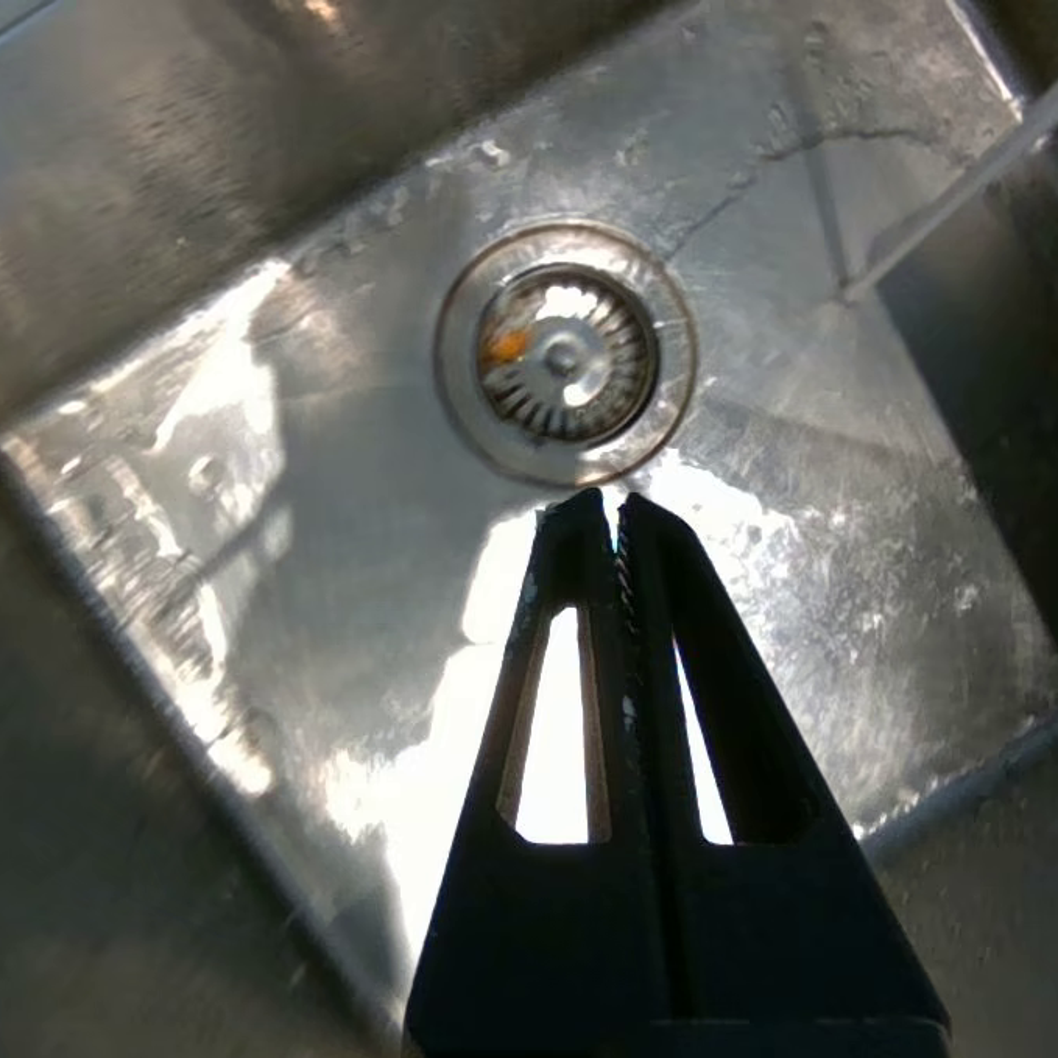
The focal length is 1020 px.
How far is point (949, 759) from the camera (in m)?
0.450
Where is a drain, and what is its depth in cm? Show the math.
Pixel: (563, 337)
Edge pixels: (508, 238), (624, 471)
Span in the image = √((624 - 508)² + (471 - 238)²) = 260 px
Physical span ≈ 11.5 cm
Depth = focal length × physical span / span in the image = 1020 × 11.5 / 260 = 45.1 cm
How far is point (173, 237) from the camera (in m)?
0.377
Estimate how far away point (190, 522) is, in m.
0.459
